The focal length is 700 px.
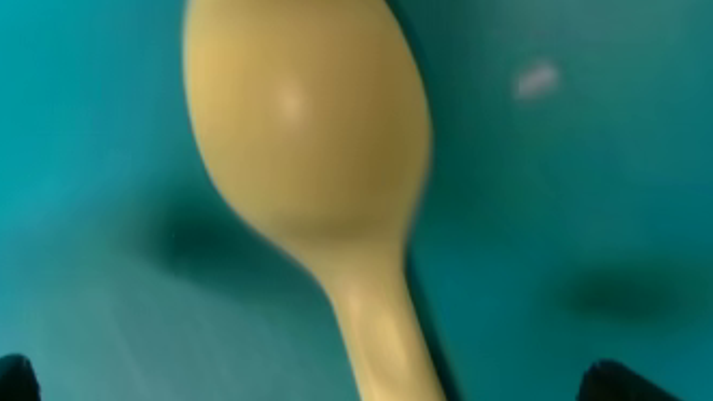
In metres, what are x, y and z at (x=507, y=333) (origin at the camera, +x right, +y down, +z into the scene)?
(0.024, 0.021, 0.119)

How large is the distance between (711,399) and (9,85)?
0.127m

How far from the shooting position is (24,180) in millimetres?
117

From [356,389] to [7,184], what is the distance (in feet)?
0.231

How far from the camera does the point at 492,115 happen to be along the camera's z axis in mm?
110

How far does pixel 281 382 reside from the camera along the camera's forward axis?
0.124 meters

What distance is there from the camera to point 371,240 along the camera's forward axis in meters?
0.105

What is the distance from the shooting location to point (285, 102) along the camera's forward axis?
0.094 metres

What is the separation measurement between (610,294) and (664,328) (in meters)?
0.010

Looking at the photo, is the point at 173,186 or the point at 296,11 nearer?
the point at 296,11

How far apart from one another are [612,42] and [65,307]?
0.101 metres

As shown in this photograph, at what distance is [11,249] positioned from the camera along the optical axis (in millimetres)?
121

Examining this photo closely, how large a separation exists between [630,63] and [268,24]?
5.5 centimetres

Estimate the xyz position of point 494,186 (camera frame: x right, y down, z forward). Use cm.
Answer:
(2.2, -0.2, 11.3)

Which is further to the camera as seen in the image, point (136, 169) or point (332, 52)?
point (136, 169)

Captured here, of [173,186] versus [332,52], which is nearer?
[332,52]

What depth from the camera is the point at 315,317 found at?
0.396 feet

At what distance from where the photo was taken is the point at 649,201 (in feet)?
0.367

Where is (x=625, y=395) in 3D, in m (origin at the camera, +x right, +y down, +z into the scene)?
(0.031, 0.023, 0.086)

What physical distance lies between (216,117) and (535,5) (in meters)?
0.051

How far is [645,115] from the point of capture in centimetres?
10.9
